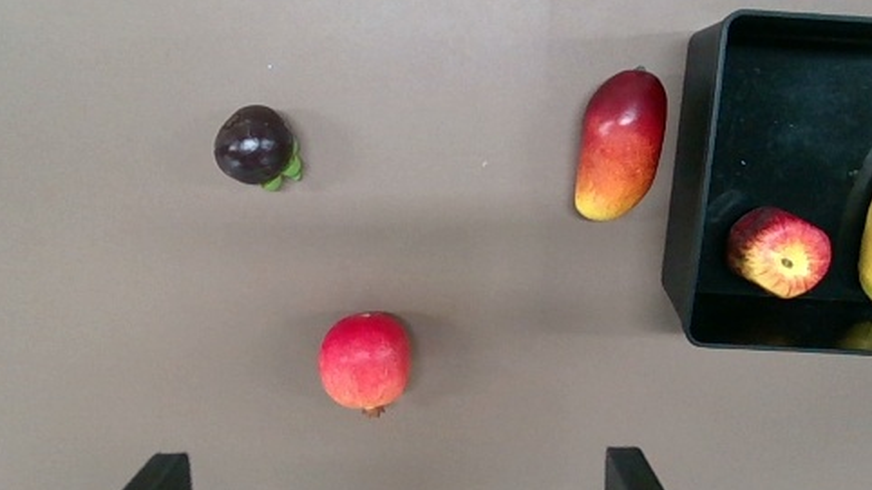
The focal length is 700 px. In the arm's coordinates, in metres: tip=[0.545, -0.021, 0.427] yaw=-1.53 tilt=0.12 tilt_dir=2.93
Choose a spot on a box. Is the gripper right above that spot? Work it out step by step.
Box: pixel (704, 194)
Going straight down, the gripper lands at: (450, 168)
Gap right in the picture ≈ 0.184 m
Gap up in the picture ≈ -0.007 m
Picture right, in the arm's axes = (cos(yaw), sin(yaw)) = (cos(-1.53), sin(-1.53)) = (0.041, -0.999)
Picture up, in the arm's axes = (-sin(yaw), cos(yaw)) = (0.999, 0.041)
Move = gap right · picture right + gap up · picture up = 0.184 · (0.041, -0.999) + (-0.007) · (0.999, 0.041) = (0.001, -0.184) m
New position = tip + move = (0.545, -0.021) + (0.001, -0.184) = (0.546, -0.205) m
Length of the move = √(0.001² + (-0.184)²) = 0.184 m
Lined up (within 0.02 m)? 0.184 ≥ 0.02, so no
